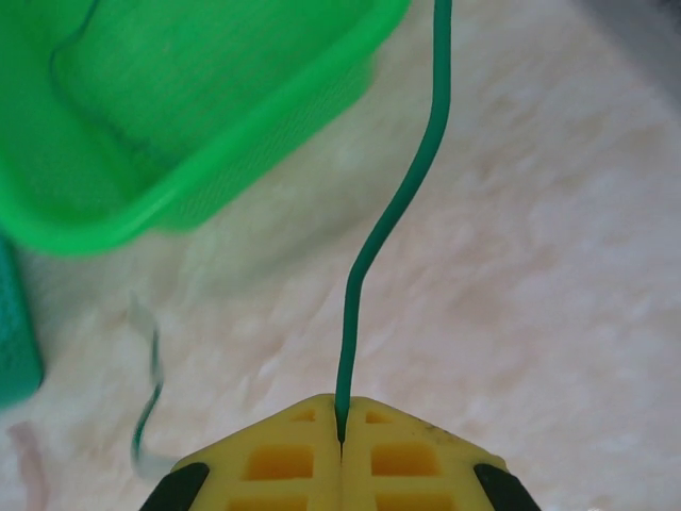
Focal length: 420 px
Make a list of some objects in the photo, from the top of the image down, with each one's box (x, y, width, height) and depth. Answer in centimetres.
green plastic basket: [0, 0, 410, 254]; 33.1 cm
teal plastic object: [0, 237, 44, 172]; 28.4 cm

